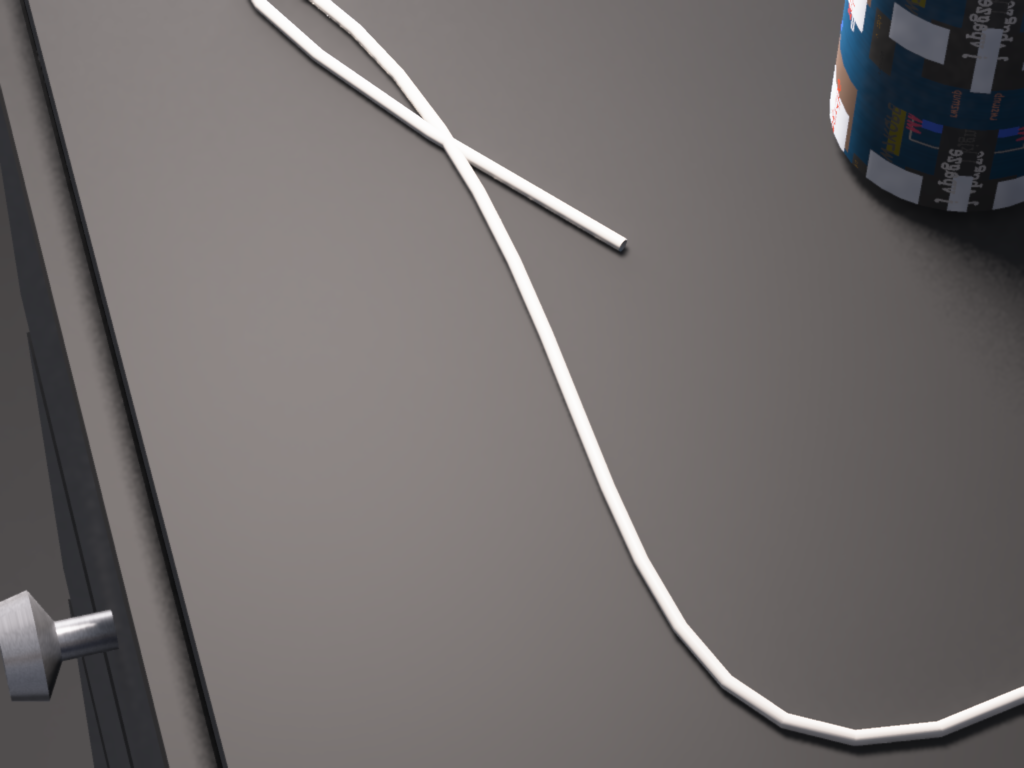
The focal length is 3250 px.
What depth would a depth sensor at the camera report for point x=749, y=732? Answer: 0.695 meters
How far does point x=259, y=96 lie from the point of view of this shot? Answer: 0.804 meters
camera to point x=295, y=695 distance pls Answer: 0.698 meters
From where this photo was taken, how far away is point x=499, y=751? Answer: 0.691 meters
